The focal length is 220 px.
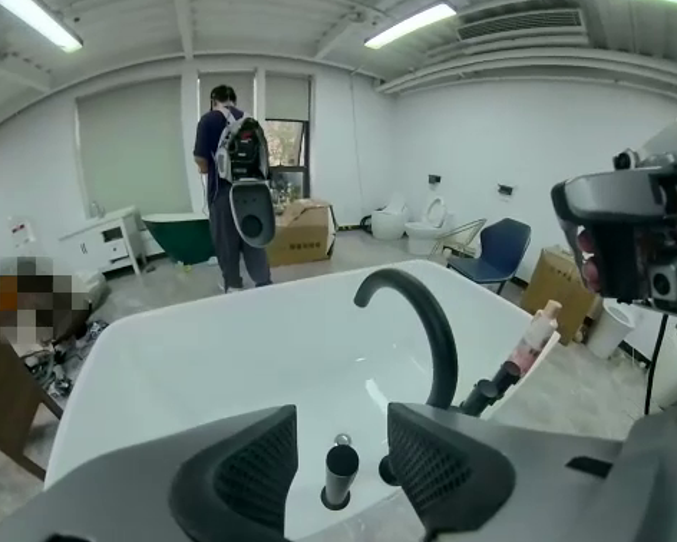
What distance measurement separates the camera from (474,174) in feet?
8.586

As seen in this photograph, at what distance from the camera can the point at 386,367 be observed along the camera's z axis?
1.021 metres

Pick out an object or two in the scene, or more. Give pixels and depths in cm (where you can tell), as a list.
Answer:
- faucet [441, 339]: 17.3 cm
- person [233, 184]

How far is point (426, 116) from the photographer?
305.5cm

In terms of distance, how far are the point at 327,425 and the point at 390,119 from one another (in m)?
4.612

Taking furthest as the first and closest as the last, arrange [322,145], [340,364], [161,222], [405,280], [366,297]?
[322,145], [161,222], [340,364], [366,297], [405,280]

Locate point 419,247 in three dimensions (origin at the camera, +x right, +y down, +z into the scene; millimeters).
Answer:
(1137, -351, 2956)

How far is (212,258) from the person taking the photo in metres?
2.487

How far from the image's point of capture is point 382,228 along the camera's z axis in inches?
139.30

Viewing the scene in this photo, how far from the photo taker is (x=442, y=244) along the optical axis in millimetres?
3185

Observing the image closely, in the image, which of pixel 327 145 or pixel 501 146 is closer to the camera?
pixel 501 146

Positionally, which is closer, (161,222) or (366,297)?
(366,297)

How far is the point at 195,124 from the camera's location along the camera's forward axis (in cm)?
237.3

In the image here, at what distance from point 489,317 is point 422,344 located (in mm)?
411

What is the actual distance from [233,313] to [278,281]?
140.3 centimetres

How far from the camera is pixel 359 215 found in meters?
4.128

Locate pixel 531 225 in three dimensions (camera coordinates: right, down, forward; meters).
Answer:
(2.258, -0.610, 2.063)

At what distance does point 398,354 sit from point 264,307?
75.2 cm
